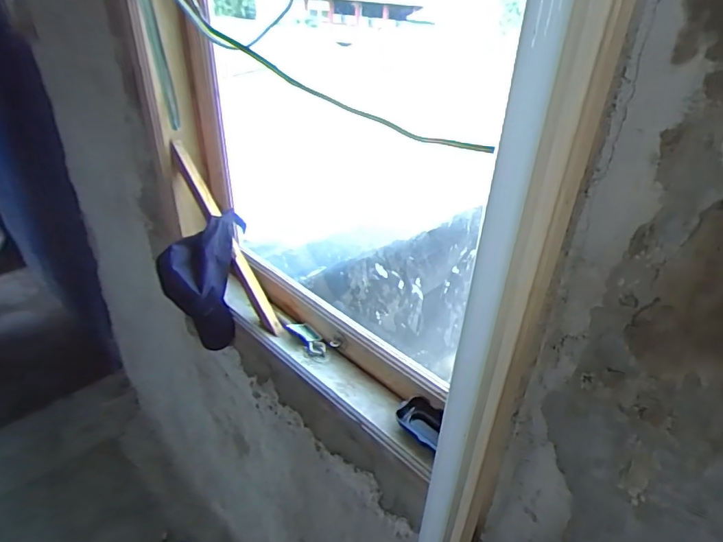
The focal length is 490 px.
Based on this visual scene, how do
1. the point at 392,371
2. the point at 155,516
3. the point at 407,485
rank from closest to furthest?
the point at 407,485, the point at 392,371, the point at 155,516

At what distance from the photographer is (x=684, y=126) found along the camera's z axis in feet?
0.945

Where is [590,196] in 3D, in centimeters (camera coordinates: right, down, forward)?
(16.3, -5.3, 34.5)

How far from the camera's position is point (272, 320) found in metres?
0.841

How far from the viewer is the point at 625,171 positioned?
32.2 centimetres

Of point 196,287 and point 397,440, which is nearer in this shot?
point 397,440

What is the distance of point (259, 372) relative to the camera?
2.893 ft

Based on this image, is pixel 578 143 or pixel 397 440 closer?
pixel 578 143

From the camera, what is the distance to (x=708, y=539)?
36.6 centimetres

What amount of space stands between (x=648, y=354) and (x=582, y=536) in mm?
211

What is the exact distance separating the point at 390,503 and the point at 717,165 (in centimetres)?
58.3

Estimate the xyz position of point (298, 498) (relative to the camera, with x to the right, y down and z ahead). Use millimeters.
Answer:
(-121, 438, 936)

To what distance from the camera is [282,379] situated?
32.32 inches

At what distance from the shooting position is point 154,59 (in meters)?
0.719

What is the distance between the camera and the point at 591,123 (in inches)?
11.78

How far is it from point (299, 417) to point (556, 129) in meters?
0.650

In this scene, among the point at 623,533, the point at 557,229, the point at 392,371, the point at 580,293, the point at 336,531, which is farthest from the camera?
the point at 336,531

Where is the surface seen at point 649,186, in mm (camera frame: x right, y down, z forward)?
(186, -54, 313)

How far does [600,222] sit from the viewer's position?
0.345 meters

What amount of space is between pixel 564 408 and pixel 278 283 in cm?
55.9

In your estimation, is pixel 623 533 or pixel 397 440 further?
pixel 397 440

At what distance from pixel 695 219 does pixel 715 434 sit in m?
0.153

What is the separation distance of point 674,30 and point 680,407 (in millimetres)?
248
